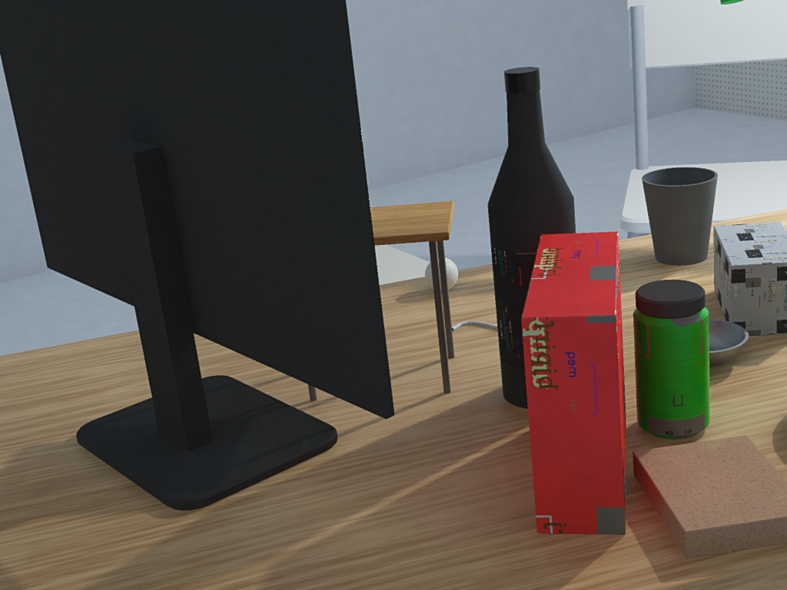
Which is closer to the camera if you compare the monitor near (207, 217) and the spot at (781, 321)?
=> The monitor near (207, 217).
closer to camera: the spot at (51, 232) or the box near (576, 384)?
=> The box near (576, 384).
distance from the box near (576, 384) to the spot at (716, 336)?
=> 377 mm.
